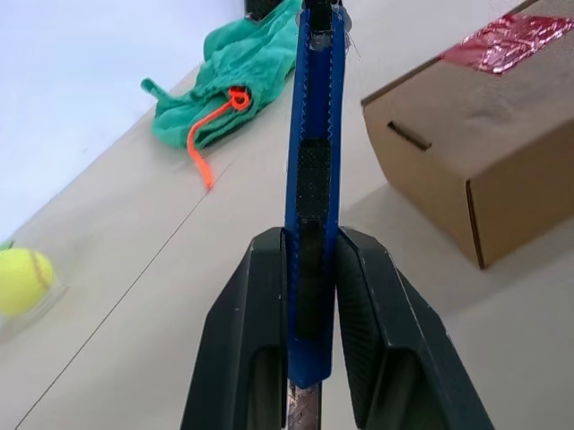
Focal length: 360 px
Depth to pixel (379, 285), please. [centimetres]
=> around 6.7 cm
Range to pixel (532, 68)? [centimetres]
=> around 15.9 cm
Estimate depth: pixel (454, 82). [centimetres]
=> around 18.1 cm
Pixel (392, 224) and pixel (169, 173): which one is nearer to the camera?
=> pixel (392, 224)
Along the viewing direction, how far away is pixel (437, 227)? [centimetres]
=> around 19.8 cm
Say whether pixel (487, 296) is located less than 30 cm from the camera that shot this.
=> yes
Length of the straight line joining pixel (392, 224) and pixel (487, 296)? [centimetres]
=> around 7.2 cm
